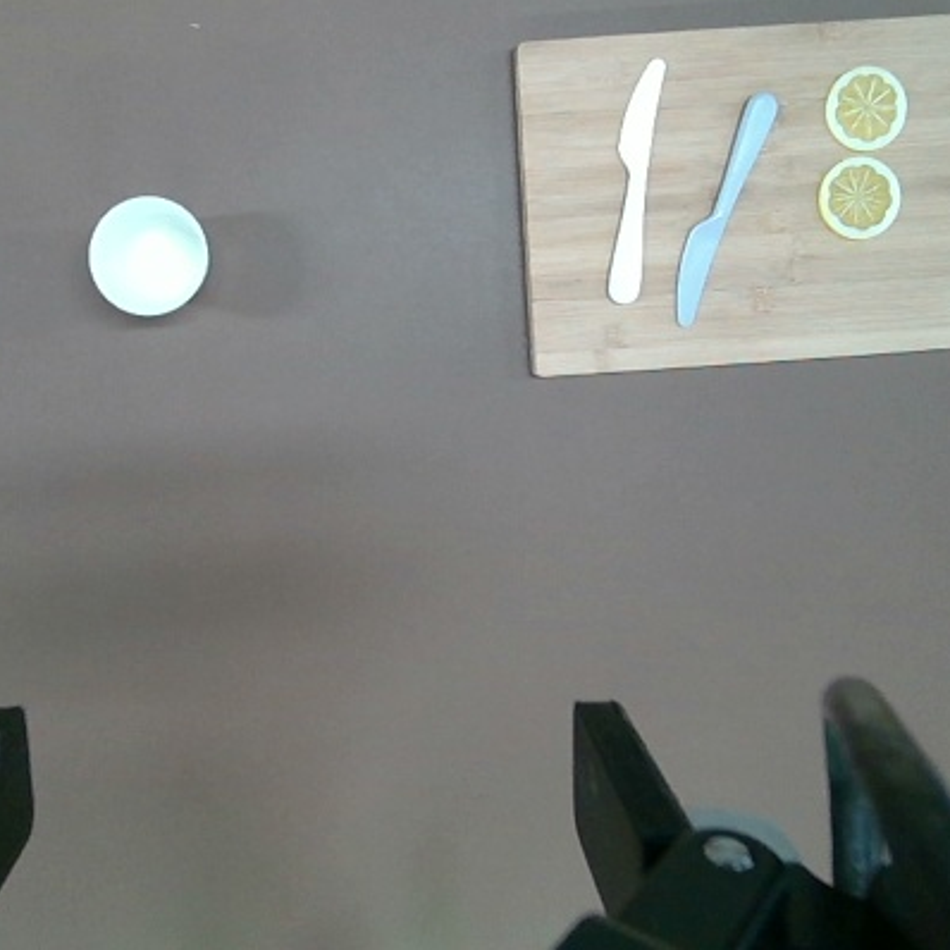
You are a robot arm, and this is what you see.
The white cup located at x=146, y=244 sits 60.3cm from the camera.
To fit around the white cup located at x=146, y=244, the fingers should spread 7.7cm.
